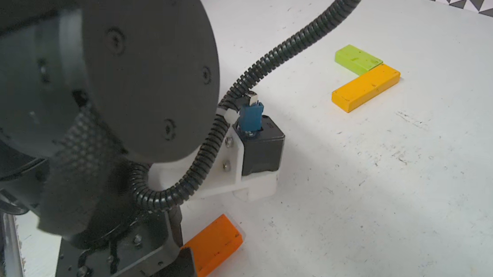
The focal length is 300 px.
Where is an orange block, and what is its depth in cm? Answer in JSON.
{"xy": [218, 240], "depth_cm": 25.4}
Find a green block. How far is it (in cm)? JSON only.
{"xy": [351, 58], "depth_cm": 41.8}
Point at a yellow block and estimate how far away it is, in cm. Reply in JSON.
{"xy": [380, 78], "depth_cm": 38.1}
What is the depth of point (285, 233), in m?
0.27
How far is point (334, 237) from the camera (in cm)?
25.9
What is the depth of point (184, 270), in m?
0.17
